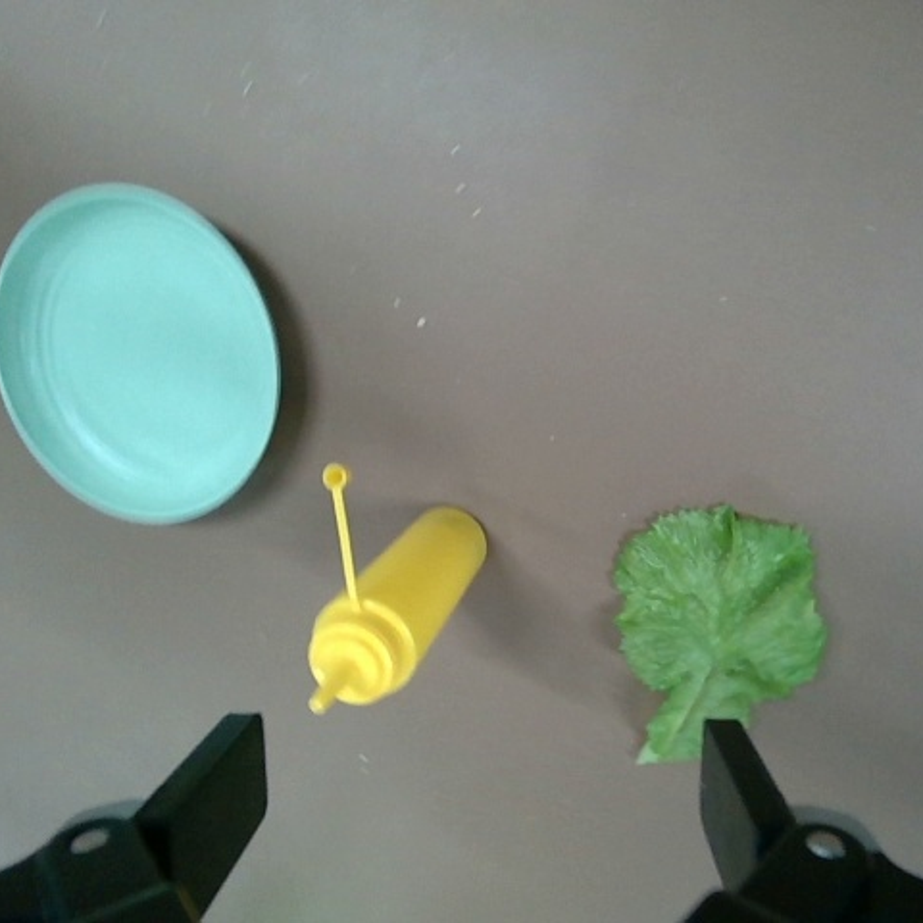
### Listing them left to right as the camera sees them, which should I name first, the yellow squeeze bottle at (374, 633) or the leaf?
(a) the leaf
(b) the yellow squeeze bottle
b

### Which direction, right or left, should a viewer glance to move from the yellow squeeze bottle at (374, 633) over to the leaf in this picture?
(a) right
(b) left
a

